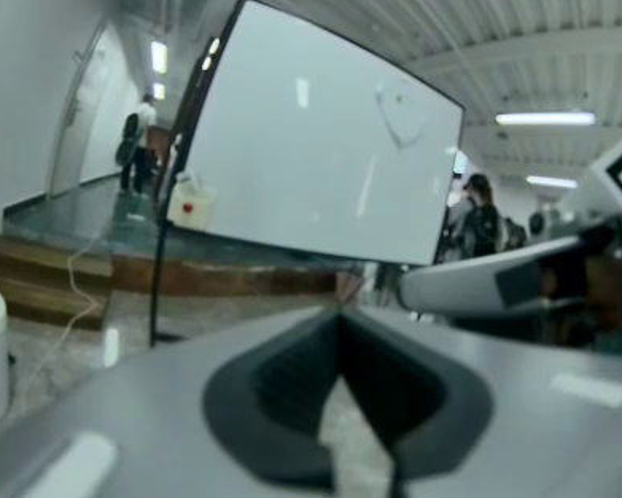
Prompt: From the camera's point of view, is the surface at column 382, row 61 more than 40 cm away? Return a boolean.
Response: true

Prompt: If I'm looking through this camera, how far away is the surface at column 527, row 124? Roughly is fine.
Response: Relative to the camera, the surface at column 527, row 124 sits at a depth of 248 cm.

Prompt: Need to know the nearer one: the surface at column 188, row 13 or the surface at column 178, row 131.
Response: Measured from the camera, the closer of the surface at column 188, row 13 and the surface at column 178, row 131 is the surface at column 188, row 13.

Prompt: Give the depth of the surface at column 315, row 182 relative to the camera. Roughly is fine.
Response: From where the picture was taken, the surface at column 315, row 182 is about 86 cm away.

